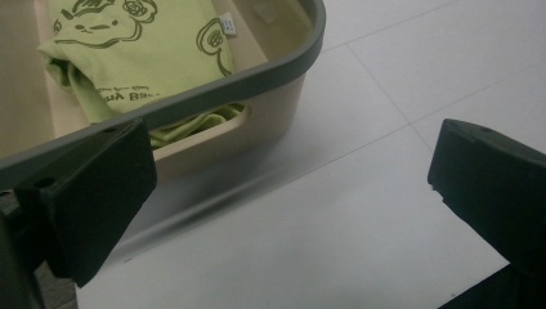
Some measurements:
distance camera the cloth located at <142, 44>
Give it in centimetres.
20.0

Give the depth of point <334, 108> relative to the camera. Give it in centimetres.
21.5

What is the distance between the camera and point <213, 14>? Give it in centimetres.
21.1

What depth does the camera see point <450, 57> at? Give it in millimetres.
239

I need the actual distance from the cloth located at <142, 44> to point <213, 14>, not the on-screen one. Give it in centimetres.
5.7

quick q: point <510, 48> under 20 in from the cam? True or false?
true

